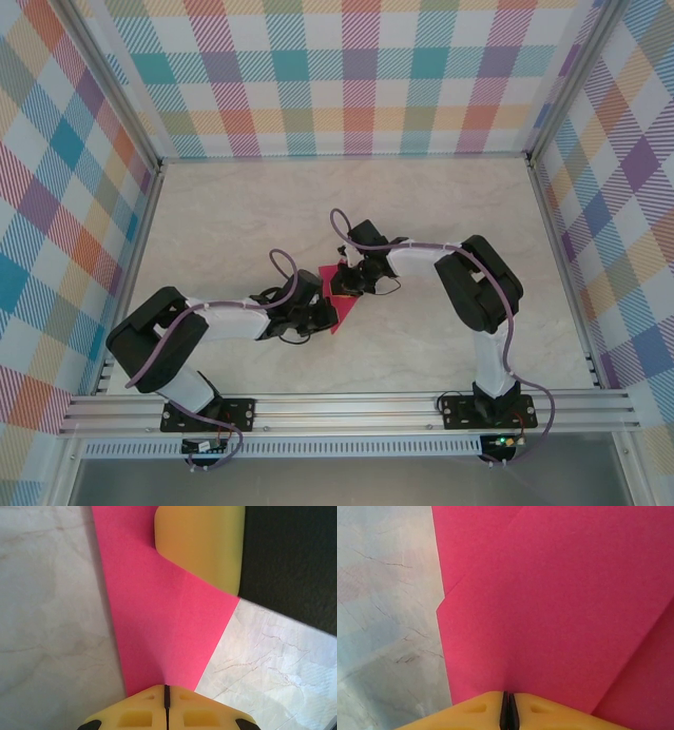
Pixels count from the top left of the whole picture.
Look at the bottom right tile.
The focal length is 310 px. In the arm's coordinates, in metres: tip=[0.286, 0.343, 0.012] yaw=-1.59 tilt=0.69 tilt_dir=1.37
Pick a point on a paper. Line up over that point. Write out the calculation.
Paper: pixel (595, 557)
Going straight down, the gripper lands at: (514, 702)
Error right in the picture ≈ 0.022 m
Error up in the picture ≈ 0.048 m
Picture right, in the arm's axes = (cos(yaw), sin(yaw)) = (cos(-1.59), sin(-1.59)) = (-0.019, -1.000)
Picture up, in the arm's axes = (-sin(yaw), cos(yaw)) = (1.000, -0.019)
Move = error right · picture right + error up · picture up = 0.022 · (-0.019, -1.000) + 0.048 · (1.000, -0.019) = (0.048, -0.023) m
New position = tip + move = (0.286, 0.343) + (0.048, -0.023) = (0.334, 0.320) m
Distance to move = √(0.048² + (-0.023)²) = 0.053 m
Lined up already (within 0.02 m)? 0.053 ≥ 0.02, so no
